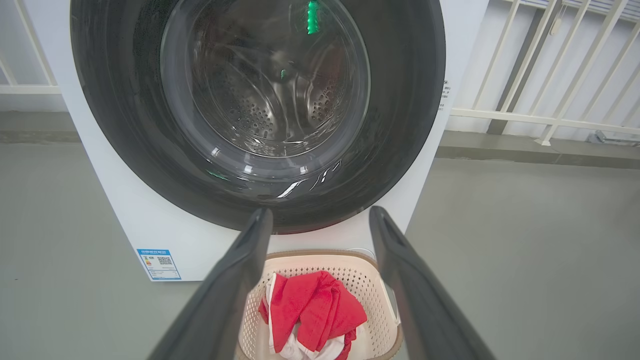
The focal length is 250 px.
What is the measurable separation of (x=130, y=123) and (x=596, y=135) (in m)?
2.549

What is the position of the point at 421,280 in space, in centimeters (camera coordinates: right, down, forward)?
(2.8, 2.4, 6.8)

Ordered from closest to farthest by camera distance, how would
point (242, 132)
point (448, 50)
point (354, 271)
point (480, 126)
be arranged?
point (448, 50), point (242, 132), point (354, 271), point (480, 126)

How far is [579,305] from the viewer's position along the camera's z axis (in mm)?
673

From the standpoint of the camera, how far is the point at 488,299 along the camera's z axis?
67.3cm

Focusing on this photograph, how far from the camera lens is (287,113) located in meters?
0.434

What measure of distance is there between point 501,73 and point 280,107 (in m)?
1.561

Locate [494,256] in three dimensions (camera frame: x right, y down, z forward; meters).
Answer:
(0.580, 0.210, 0.813)

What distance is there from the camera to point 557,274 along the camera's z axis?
0.766m

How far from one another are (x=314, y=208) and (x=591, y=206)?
4.883 feet

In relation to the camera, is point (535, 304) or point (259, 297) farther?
point (535, 304)

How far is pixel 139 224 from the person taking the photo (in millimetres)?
491

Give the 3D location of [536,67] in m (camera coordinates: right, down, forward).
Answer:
(1.242, -0.743, 1.361)

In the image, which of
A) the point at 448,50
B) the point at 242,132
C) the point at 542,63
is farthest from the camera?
the point at 542,63

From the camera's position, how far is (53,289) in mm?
583

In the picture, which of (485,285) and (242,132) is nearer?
(242,132)

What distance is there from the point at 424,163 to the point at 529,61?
1.462 meters

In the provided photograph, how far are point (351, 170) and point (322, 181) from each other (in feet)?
0.188

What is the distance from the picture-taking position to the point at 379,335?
19.66 inches

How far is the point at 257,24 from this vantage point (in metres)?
0.335

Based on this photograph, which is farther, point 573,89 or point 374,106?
point 573,89

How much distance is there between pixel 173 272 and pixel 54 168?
96.8cm

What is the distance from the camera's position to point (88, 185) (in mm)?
930
